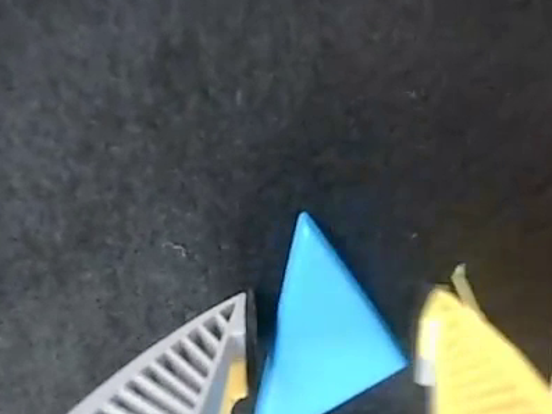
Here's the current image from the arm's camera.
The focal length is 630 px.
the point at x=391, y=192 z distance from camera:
112 mm.
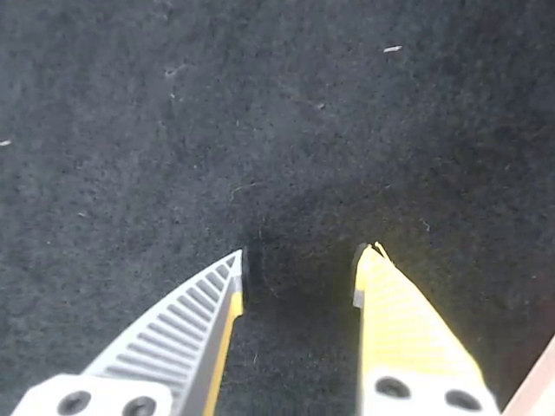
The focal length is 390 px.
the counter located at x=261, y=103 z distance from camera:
117 mm.
